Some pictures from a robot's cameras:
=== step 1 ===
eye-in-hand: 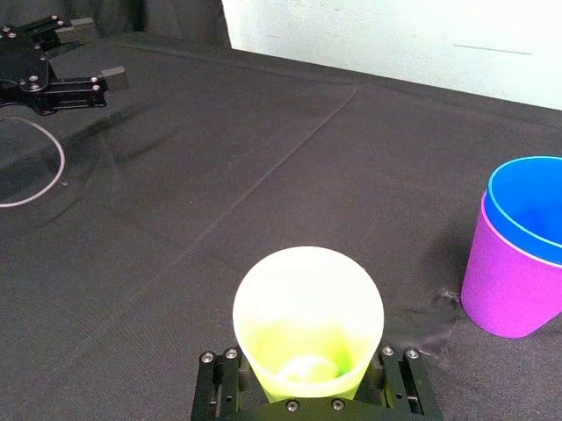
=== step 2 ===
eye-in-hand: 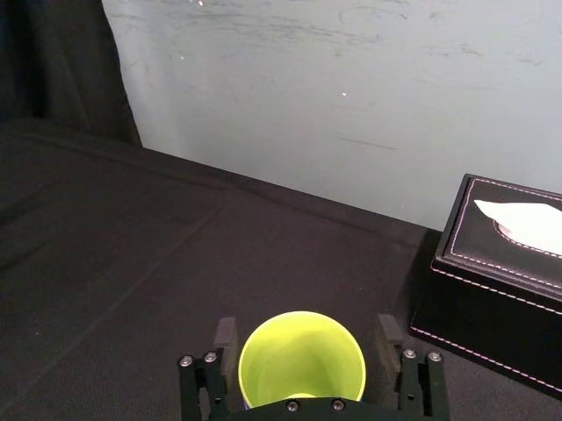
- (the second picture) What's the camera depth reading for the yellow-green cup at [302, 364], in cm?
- ~22.0 cm
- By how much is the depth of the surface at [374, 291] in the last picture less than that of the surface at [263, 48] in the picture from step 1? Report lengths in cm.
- 56.3 cm
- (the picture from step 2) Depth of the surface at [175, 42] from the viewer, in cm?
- ~77.1 cm
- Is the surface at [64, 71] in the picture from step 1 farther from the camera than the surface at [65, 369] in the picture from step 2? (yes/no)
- yes
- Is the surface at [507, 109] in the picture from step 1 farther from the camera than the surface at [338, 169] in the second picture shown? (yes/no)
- no
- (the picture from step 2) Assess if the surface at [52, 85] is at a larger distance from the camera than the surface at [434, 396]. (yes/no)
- yes
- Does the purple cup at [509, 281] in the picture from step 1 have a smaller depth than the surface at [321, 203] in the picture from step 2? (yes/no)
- yes
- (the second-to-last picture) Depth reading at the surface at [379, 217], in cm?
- ~28.1 cm
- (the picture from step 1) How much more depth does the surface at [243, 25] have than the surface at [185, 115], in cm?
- ~45.4 cm
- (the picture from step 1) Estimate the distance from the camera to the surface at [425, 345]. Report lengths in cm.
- ~20.4 cm
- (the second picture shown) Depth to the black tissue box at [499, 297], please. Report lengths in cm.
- ~22.8 cm
